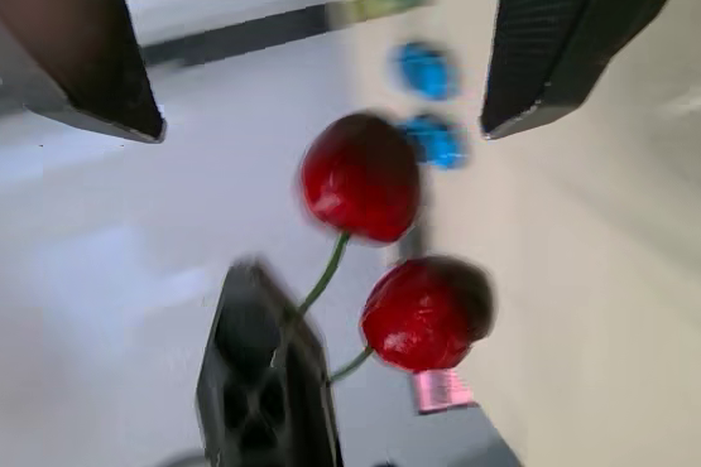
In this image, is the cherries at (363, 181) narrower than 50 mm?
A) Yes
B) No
A
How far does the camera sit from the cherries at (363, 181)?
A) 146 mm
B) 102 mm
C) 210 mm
B
